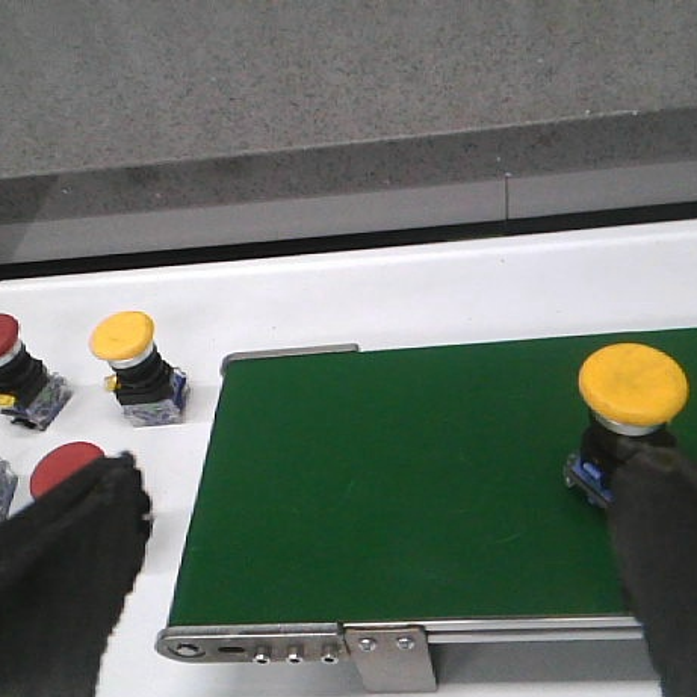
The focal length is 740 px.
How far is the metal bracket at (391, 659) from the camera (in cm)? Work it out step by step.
True size ~ 3.3 cm
Edges: (355, 660), (430, 658)
Size in the image = sqrt((430 - 355)**2 + (660 - 658)**2) = 75 px
Distance from the camera = focal length * true size / size in the image = 740 * 3.3 / 75 = 32.6 cm
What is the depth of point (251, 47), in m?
0.619
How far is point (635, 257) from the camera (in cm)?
52.1
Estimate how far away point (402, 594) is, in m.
0.310
